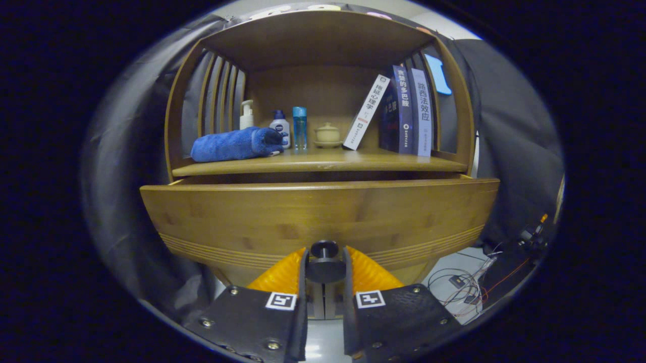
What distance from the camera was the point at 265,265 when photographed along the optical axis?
0.156 metres

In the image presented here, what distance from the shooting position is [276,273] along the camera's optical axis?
3.78 inches

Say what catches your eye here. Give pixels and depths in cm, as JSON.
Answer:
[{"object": "white pump bottle", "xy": [246, 115], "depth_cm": 39.8}, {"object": "small lidded pot", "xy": [327, 133], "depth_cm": 42.1}, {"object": "rolled blue towel", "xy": [235, 144], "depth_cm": 23.6}, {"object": "blue bottle", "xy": [300, 128], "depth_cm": 43.7}]

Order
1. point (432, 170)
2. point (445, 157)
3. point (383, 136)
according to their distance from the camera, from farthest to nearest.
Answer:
point (383, 136) > point (445, 157) > point (432, 170)

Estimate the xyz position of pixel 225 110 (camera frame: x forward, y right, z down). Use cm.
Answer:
(34.7, -28.1, -24.8)

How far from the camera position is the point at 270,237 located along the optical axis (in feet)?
0.487

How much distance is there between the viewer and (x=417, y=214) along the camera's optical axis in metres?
0.148

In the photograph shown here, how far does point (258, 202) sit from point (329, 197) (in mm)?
62

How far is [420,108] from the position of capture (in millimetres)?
275

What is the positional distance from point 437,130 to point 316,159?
0.287m

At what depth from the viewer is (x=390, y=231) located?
0.152 m

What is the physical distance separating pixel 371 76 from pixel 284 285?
26.52 inches

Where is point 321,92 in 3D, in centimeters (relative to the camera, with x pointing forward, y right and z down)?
(47.0, -1.7, -37.2)

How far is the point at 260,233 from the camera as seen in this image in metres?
0.147

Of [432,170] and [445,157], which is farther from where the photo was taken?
[445,157]

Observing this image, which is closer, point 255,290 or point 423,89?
point 255,290

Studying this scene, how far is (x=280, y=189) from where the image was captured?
0.135 m

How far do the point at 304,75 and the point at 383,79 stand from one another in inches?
11.43
